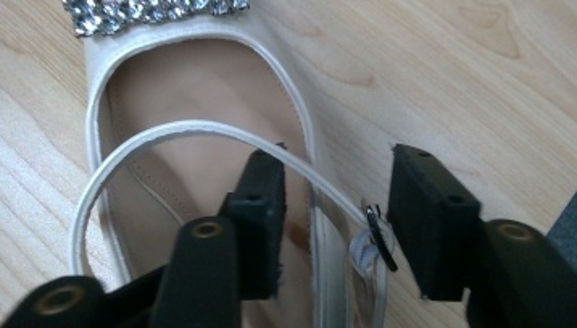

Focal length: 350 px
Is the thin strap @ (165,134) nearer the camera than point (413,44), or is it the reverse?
the thin strap @ (165,134)
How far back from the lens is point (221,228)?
7.2 centimeters
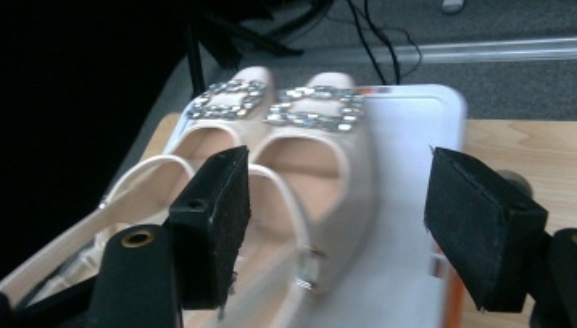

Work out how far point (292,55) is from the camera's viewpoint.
150.4 centimeters
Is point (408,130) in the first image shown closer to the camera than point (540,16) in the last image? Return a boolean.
true
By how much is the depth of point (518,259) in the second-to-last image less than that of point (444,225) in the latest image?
3.0 centimeters
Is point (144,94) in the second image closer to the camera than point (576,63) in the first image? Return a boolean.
false
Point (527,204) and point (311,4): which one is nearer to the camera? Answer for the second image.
point (527,204)
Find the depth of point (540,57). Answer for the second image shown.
101.4 centimeters
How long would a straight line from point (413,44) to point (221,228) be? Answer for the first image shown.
13.7 centimeters
